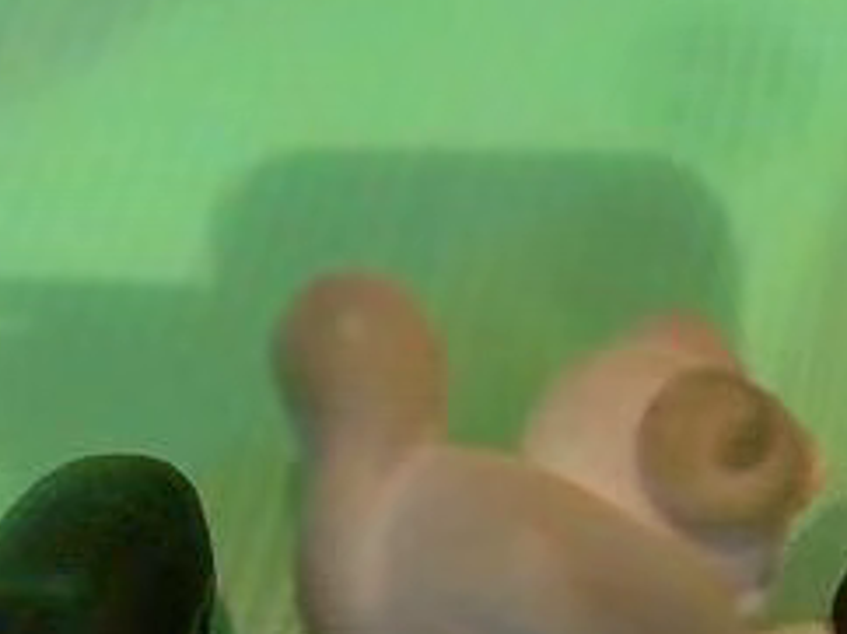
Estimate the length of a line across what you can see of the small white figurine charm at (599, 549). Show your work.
Real size ~ 3.5 cm
Edges: (303, 581), (787, 529)
Size in the image = sqrt((787 - 303)**2 + (581 - 529)**2) = 487 px
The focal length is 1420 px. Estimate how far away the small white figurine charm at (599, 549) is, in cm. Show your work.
Depth = focal length * real size / size in the image = 1420 * 3.5 / 487 = 10.2 cm
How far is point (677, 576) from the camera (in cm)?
9.7
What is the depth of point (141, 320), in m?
0.125
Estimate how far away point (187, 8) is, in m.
0.137
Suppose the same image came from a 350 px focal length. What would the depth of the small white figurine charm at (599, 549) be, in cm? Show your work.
Depth = focal length * real size / size in the image = 350 * 3.5 / 487 = 2.5 cm
